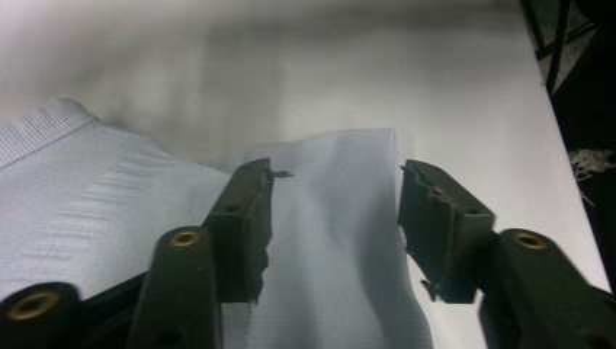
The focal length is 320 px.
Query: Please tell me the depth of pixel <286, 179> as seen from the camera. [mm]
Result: 163 millimeters
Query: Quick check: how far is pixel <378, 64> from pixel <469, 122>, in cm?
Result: 5.9 centimeters
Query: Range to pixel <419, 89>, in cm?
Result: 17.2 centimeters
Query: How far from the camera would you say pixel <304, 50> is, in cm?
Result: 18.7 centimeters
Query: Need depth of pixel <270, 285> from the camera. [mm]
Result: 145 millimeters
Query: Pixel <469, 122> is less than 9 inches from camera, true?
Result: Yes
